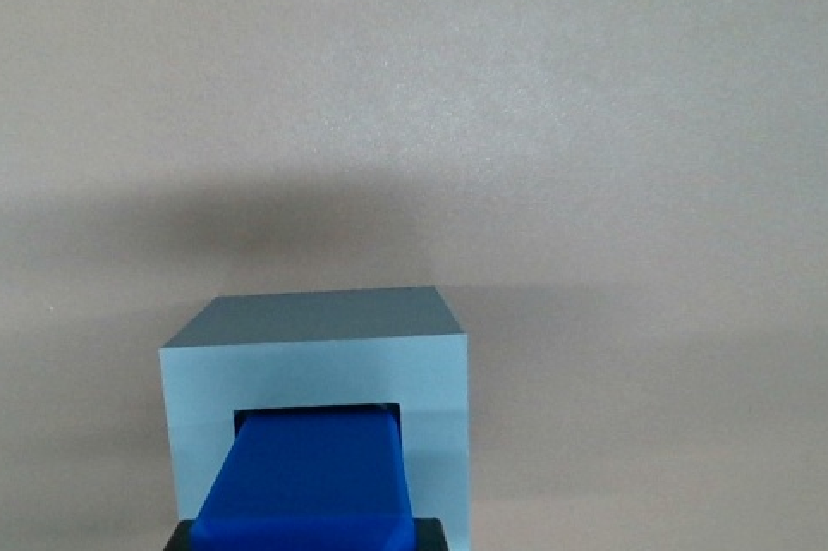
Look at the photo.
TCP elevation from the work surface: 0.124 m
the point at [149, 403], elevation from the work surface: 0.000 m
